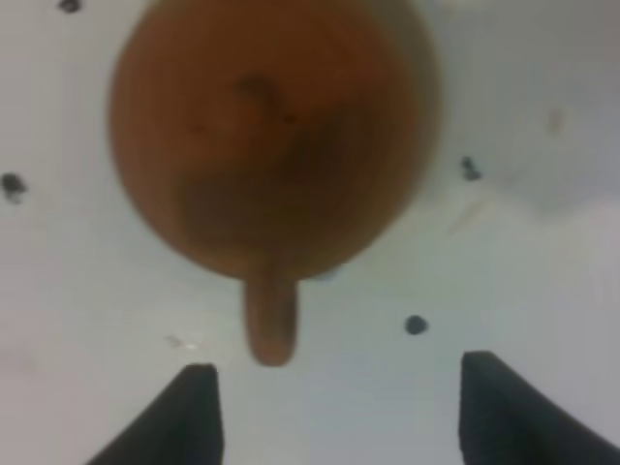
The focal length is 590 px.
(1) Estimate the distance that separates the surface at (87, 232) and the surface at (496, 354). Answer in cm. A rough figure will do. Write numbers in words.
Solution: Sixteen centimetres
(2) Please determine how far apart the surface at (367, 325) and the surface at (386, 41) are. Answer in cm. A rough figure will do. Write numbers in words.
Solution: Ten centimetres
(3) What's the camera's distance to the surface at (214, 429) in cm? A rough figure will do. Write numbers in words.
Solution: Eleven centimetres
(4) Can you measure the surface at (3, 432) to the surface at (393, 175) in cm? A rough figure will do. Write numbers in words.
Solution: Eighteen centimetres
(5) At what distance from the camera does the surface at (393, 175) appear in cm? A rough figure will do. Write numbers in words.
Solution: Twenty-one centimetres
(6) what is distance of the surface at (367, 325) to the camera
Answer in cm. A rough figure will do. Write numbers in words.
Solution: Twenty-two centimetres
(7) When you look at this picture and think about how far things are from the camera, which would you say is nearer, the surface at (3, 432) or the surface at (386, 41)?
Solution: The surface at (386, 41)
